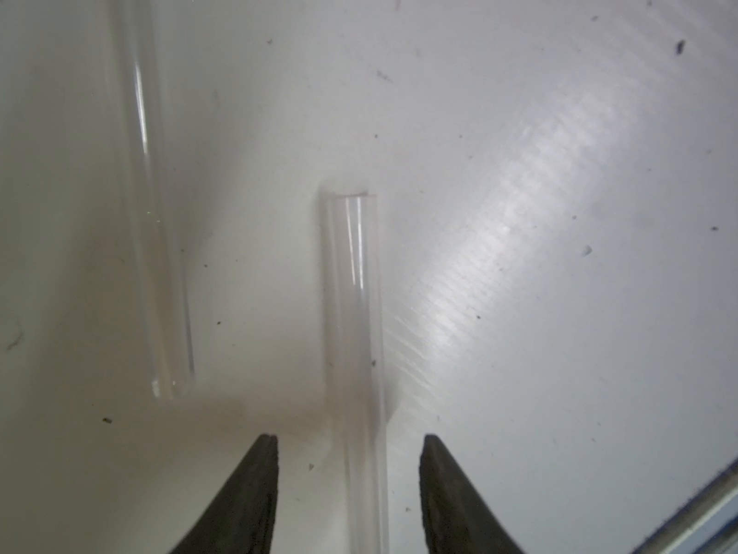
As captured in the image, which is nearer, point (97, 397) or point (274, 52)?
point (274, 52)

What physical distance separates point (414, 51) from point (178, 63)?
0.068m

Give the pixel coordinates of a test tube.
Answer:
(352, 287)

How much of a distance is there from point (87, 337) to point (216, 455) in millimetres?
64

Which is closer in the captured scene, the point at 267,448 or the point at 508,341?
the point at 267,448

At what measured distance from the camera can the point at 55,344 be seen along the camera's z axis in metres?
0.106

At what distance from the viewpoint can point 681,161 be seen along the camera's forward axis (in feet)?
0.324

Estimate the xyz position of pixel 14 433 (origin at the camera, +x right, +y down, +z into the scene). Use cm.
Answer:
(-14.4, 5.9, 11.5)

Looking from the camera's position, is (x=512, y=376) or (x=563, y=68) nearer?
(x=563, y=68)

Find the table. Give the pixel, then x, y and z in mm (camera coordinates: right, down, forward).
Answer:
(579, 143), at (62, -37, 96)

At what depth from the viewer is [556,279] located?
0.350ft

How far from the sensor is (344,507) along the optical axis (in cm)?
13.0

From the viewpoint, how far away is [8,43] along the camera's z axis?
8.3 centimetres

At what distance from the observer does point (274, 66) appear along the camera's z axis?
0.087 metres

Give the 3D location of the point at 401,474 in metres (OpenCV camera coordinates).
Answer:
(0.013, 0.075, 0.126)

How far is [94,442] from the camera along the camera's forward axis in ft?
0.386

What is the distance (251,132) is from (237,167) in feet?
0.035

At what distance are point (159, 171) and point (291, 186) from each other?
0.042m

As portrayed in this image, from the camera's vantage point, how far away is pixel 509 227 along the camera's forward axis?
10.2cm
